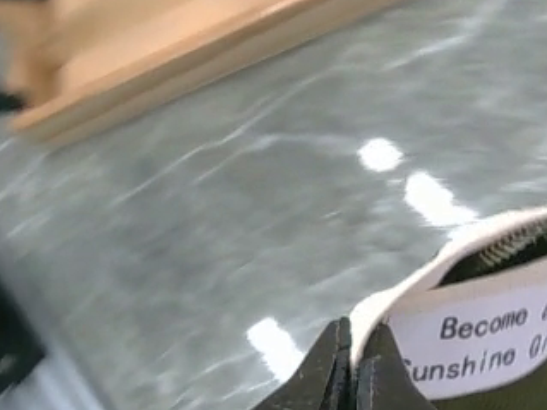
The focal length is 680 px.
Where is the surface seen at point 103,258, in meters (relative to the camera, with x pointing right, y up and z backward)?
(-0.159, -0.052, -0.673)

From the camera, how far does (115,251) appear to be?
669 millimetres

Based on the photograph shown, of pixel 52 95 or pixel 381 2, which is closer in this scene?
pixel 381 2

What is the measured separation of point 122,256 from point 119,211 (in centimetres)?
4.7

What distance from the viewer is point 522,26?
0.547 meters

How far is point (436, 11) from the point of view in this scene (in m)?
0.590

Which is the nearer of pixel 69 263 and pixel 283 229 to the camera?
pixel 283 229

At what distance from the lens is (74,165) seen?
72.9 centimetres

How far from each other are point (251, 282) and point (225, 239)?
0.050 metres

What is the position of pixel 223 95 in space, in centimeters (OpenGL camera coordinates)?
(-4.5, 10.4, -66.9)

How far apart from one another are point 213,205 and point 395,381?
536 mm

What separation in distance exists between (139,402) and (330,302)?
0.194 metres

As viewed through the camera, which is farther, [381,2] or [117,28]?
[117,28]

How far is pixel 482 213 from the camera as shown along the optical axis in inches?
20.09

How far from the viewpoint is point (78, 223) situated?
702 mm

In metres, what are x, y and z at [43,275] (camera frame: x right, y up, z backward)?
(-0.222, -0.071, -0.701)

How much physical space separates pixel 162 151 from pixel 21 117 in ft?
0.463

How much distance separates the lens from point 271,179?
612 mm

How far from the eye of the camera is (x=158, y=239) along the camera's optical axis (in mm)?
649

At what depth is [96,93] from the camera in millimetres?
673

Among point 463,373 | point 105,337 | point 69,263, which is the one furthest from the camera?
point 69,263

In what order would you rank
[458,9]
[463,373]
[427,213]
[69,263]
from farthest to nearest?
1. [69,263]
2. [458,9]
3. [427,213]
4. [463,373]

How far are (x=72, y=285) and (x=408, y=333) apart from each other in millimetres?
579
